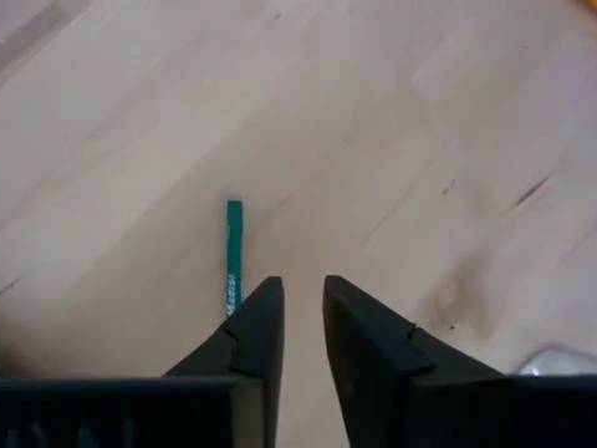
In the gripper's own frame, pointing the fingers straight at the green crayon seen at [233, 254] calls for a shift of 0.03 m to the left and 0.03 m down.
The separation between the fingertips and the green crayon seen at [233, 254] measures 0.11 m.
